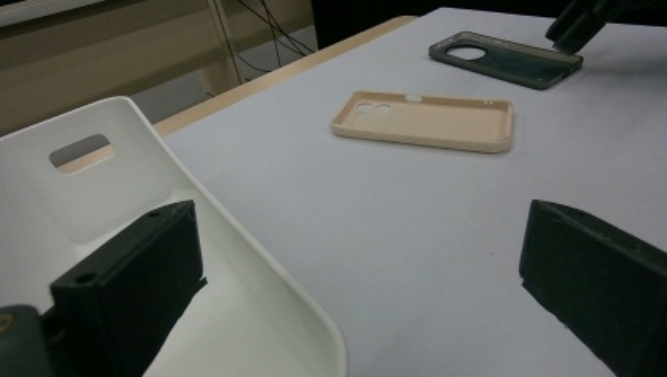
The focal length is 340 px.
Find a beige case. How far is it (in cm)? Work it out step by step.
Location: (456, 123)
Endpoints: (336, 116), (510, 127)
Apparent span = √((510 − 336)² + (127 − 116)²) = 174 px
Actual span ≈ 17.0 cm
Distance = focal length × actual span ÷ apparent span = 340 × 17.0 ÷ 174 = 33.2 cm
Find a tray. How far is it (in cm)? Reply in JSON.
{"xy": [254, 330], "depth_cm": 20.2}
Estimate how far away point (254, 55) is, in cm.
194.6
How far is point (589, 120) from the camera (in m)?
0.316
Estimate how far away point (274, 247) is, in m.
0.249
